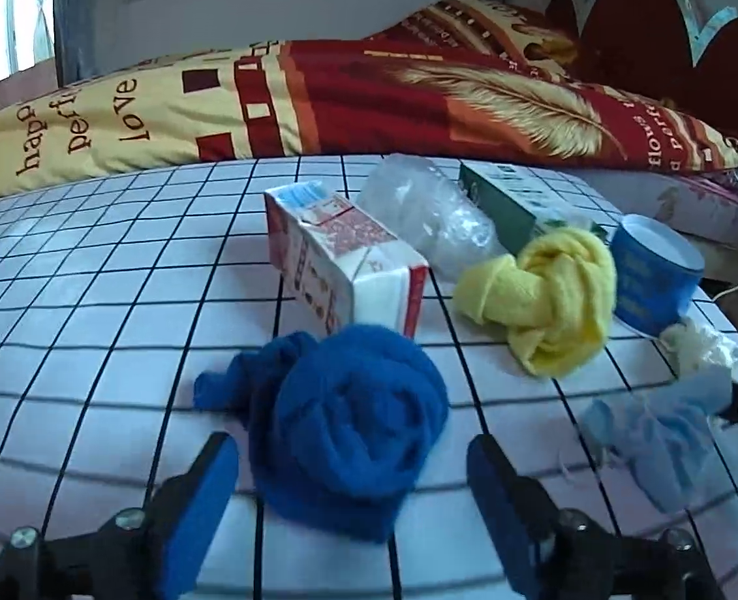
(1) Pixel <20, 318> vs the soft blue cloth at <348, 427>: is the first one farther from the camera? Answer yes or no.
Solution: yes
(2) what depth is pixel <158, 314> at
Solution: 20.2 cm
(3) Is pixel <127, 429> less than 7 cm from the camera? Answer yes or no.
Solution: no
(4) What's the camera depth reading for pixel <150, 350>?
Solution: 18.0 cm
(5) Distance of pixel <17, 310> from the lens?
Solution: 19.4 cm
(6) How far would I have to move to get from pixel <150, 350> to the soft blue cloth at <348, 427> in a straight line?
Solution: 13.1 cm
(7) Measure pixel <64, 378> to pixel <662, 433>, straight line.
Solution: 28.1 cm
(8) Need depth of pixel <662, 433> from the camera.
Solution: 12.4 cm
